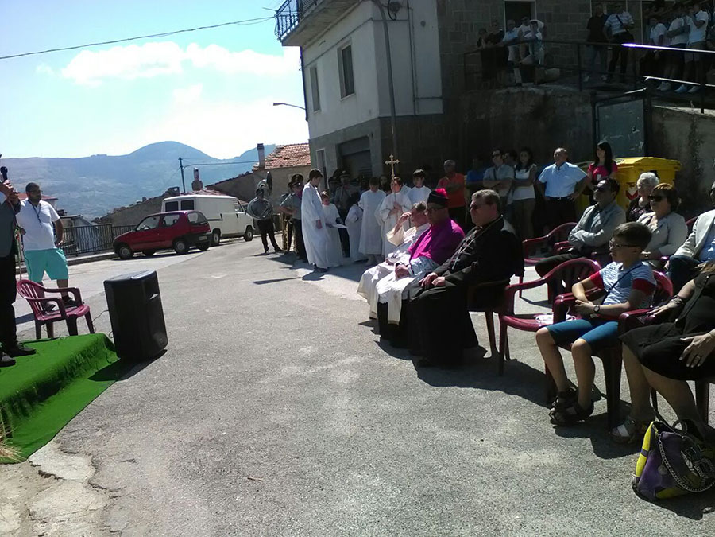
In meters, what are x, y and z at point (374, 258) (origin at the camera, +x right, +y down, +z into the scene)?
(0.35, -0.21, 13.52)

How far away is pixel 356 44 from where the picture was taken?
765 inches

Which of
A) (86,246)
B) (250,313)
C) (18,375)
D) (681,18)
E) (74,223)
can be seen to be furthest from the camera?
(74,223)

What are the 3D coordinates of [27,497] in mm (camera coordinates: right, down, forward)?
(-2014, 1396, 3986)

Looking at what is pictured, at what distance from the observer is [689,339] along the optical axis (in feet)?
11.1

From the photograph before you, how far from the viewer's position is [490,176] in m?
11.8

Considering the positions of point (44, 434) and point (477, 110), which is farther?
point (477, 110)

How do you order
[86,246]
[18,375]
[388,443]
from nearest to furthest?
[388,443]
[18,375]
[86,246]

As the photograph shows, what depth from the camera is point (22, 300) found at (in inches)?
494

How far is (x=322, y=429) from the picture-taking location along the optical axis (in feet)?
15.2

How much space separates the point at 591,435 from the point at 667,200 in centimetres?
280

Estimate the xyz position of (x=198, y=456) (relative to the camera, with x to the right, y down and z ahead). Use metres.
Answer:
(-1.06, 1.24, 4.34)

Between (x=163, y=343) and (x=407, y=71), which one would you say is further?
(x=407, y=71)

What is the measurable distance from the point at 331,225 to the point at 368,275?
6.13 m

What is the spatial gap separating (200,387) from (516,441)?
3.01 meters

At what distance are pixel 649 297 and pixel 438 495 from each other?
194 cm

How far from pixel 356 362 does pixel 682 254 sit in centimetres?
303

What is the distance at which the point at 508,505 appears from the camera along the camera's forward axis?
11.0ft

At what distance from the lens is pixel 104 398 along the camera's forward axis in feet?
19.0

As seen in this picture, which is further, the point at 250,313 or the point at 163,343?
the point at 250,313

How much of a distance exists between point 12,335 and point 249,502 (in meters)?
3.89

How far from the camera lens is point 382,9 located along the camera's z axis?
1745 centimetres

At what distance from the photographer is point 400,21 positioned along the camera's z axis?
17891 millimetres
